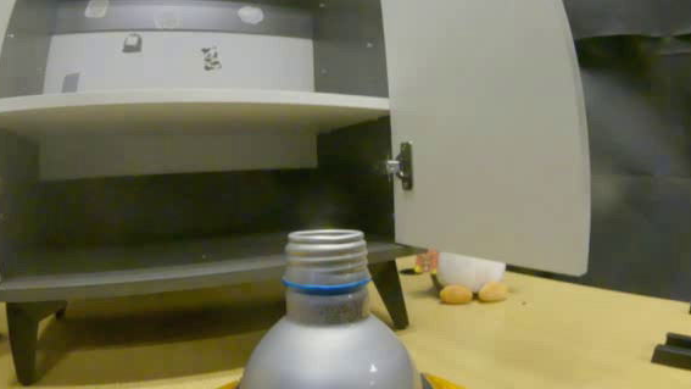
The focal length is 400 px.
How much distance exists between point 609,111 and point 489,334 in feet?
2.50

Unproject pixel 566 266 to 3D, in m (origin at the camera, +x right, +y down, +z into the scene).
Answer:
(0.178, 0.064, 0.273)

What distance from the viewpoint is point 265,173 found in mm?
647

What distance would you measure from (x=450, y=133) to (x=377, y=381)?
333mm

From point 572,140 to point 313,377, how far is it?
0.27 m

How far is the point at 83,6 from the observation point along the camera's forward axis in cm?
49.5

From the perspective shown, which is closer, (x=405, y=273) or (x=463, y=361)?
(x=463, y=361)

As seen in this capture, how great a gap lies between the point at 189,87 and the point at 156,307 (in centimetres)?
42.7

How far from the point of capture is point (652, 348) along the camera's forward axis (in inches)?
13.70

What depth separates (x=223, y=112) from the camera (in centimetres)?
41.8

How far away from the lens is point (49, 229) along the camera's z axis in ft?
1.56

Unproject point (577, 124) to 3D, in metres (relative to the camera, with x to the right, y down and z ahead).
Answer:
(0.179, -0.063, 0.260)

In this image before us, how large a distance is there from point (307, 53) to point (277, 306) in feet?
1.75

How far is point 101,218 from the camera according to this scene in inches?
20.47

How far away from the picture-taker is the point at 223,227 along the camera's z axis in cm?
61.7

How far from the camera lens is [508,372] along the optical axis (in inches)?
14.24

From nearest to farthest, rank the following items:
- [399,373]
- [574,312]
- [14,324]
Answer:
1. [399,373]
2. [14,324]
3. [574,312]

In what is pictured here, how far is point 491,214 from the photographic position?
34.4 centimetres

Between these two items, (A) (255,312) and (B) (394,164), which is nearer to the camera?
(B) (394,164)

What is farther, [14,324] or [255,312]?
[255,312]

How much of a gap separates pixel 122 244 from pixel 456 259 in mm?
522

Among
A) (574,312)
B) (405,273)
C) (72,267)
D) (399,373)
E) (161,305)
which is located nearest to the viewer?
(399,373)

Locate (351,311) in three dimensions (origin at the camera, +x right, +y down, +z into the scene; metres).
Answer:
(0.002, 0.037, 0.105)
